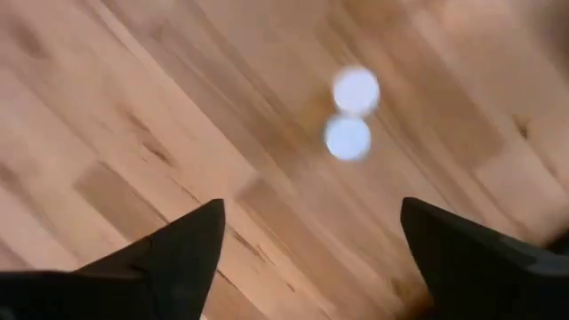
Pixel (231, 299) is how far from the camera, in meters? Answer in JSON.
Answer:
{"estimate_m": 0.264}
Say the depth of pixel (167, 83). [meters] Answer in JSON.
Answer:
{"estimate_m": 0.226}
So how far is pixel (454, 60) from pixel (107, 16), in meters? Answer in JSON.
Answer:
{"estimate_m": 0.266}
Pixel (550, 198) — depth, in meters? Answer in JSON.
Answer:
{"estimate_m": 0.237}
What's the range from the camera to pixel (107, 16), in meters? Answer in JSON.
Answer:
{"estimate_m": 0.218}
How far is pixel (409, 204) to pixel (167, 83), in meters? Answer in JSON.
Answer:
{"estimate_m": 0.201}
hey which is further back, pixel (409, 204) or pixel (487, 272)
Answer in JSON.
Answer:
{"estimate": "pixel (409, 204)"}
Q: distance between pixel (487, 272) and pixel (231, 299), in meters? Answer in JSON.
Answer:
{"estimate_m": 0.244}
